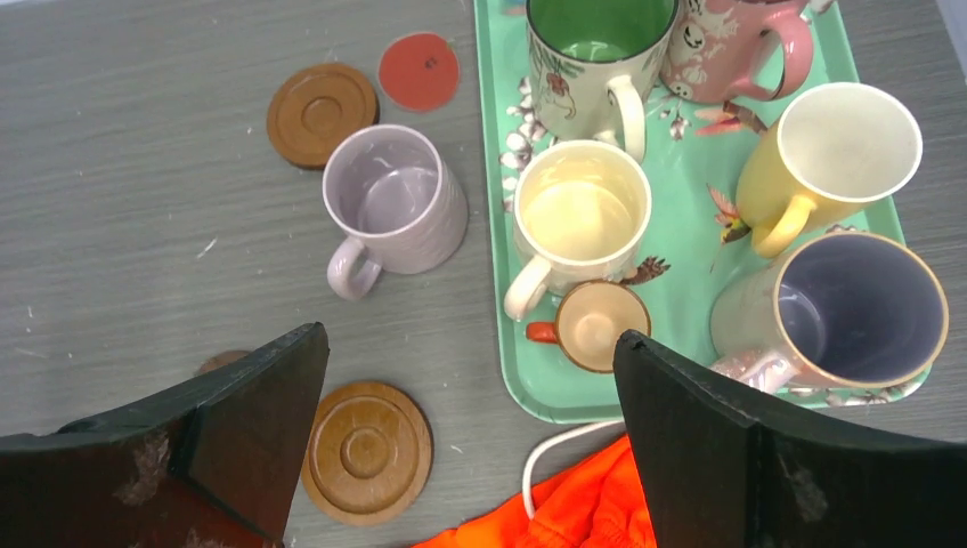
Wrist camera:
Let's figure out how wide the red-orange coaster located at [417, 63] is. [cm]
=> 7.9 cm
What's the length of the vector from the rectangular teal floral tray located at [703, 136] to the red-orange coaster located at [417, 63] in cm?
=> 27.1 cm
